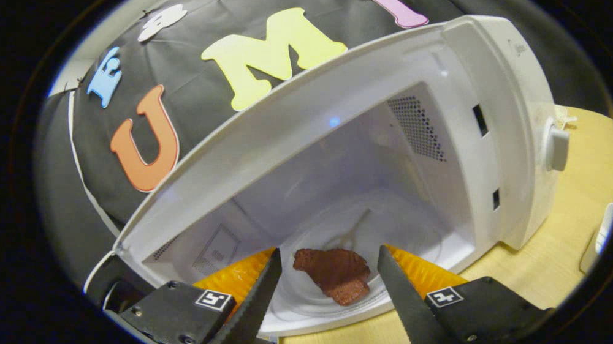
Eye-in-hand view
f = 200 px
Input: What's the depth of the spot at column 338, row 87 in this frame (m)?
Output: 0.080 m
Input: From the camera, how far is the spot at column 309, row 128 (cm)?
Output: 8.6 cm
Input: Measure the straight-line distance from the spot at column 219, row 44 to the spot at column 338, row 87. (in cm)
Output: 60.3 cm
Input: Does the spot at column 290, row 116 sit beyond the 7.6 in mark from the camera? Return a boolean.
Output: False
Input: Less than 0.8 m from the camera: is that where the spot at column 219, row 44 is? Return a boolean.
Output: True
